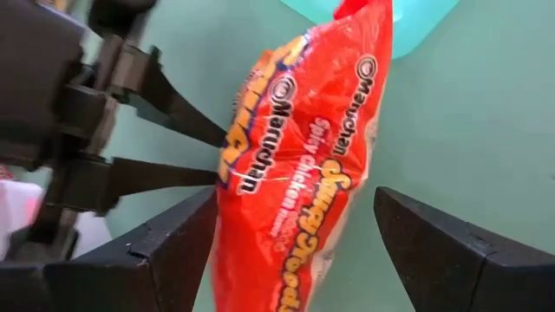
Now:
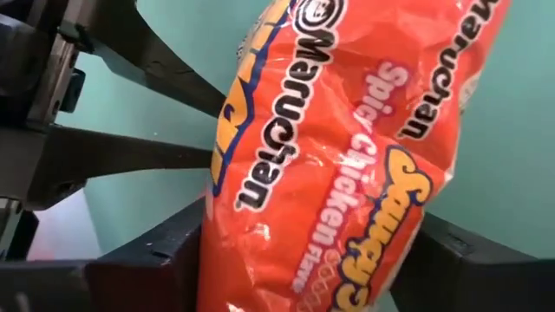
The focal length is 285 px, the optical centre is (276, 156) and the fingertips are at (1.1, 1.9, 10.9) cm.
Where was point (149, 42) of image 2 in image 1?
[172, 97]
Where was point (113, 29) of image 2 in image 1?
[150, 90]
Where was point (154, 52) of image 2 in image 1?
[175, 103]
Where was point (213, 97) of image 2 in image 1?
[216, 133]
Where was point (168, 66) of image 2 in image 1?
[185, 113]
